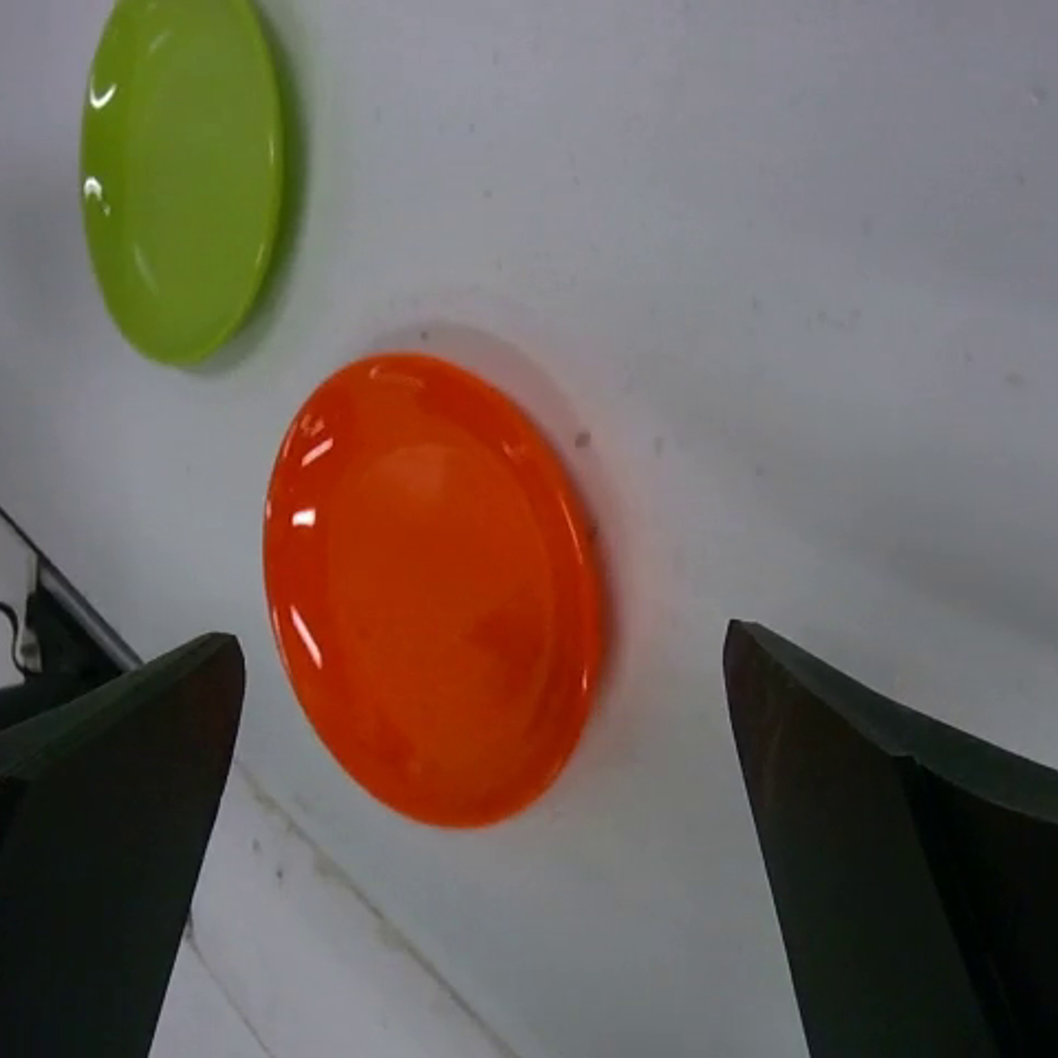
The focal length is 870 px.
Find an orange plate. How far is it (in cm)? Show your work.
Location: (433, 585)
Edge pixels: (390, 355), (477, 823)
Apparent size = sqrt((477 - 390)^2 + (823 - 355)^2) = 476 px
Real size ≈ 14.7 cm
Distance = focal length * real size / apparent size = 870 * 14.7 / 476 = 26.9 cm
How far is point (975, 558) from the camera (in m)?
0.179
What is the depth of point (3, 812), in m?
0.080
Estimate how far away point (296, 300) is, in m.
0.319
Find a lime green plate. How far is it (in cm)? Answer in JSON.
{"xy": [184, 115], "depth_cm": 34.1}
